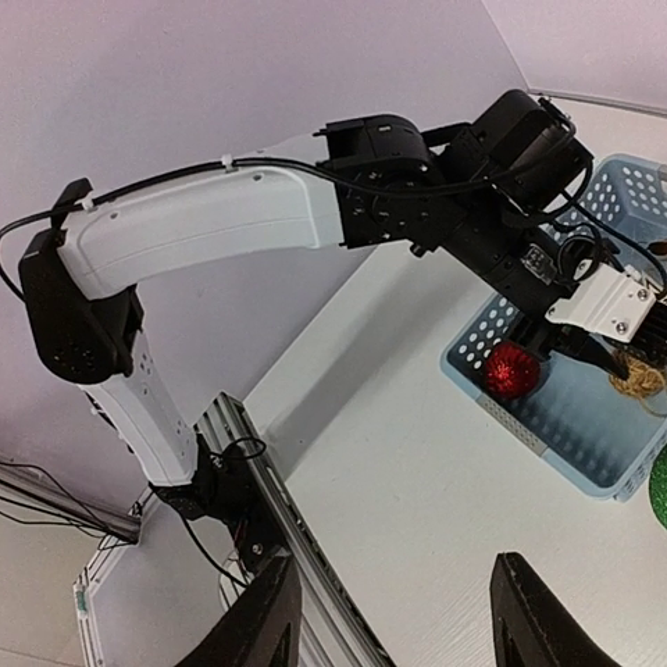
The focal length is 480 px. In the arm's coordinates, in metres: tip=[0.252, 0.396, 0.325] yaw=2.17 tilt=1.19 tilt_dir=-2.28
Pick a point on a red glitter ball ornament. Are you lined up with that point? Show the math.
Red glitter ball ornament: pixel (512, 371)
Going straight down, the gripper lands at: (619, 604)
Gap right in the image ≈ -0.048 m
Gap up in the image ≈ 0.218 m
Image right, in the arm's axes = (cos(yaw), sin(yaw)) = (cos(2.17), sin(2.17)) = (-0.564, 0.826)
Image up, in the arm's axes = (-sin(yaw), cos(yaw)) = (-0.826, -0.564)
Move = gap right * image right + gap up * image up = -0.048 * (-0.564, 0.826) + 0.218 * (-0.826, -0.564) = (-0.153, -0.163) m
Goal = tip + move = (0.252, 0.396) + (-0.153, -0.163) = (0.099, 0.233) m
Distance to move = sqrt((-0.153)^2 + (-0.163)^2) = 0.224 m
Lined up (within 0.02 m)? 0.224 >= 0.02, so no
